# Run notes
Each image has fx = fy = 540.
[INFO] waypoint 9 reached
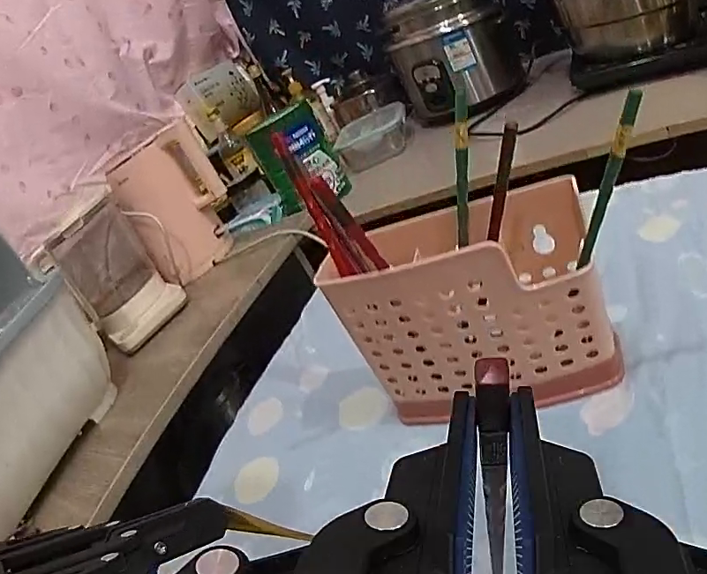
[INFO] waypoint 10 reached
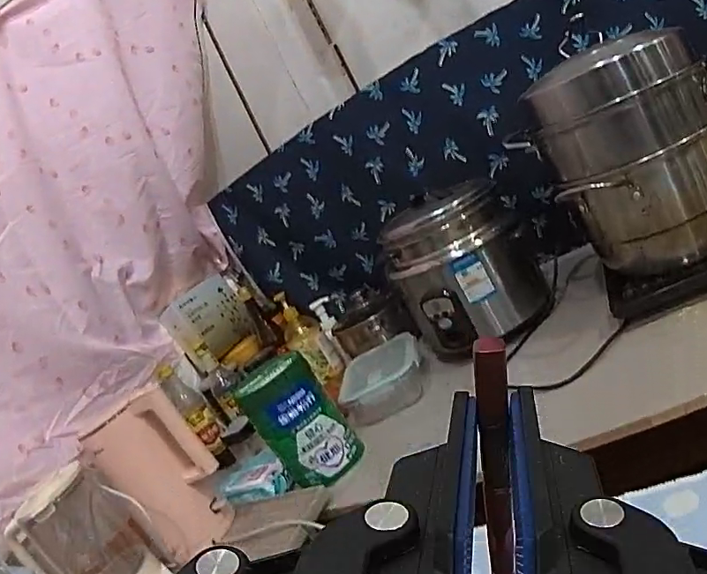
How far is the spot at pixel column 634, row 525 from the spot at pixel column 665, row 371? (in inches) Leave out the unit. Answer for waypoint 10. 23.2
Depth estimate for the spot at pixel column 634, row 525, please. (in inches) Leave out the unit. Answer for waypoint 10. 2.6
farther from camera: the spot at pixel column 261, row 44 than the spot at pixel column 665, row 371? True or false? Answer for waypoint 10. true
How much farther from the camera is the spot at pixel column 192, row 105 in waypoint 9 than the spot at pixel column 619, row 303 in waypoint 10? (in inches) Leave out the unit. 22.9
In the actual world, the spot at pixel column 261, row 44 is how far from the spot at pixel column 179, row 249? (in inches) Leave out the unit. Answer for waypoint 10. 20.8
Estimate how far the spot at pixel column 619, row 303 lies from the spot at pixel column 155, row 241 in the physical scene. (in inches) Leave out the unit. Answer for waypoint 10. 37.8
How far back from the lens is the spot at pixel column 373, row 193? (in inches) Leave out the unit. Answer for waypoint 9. 35.9
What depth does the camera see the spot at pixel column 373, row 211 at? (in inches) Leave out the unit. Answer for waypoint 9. 33.3
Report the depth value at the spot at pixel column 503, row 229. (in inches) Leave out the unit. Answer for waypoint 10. 34.3
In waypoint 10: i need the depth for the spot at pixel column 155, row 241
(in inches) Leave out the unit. 46.6
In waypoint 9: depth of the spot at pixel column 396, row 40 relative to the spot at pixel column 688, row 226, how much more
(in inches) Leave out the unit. 21.3
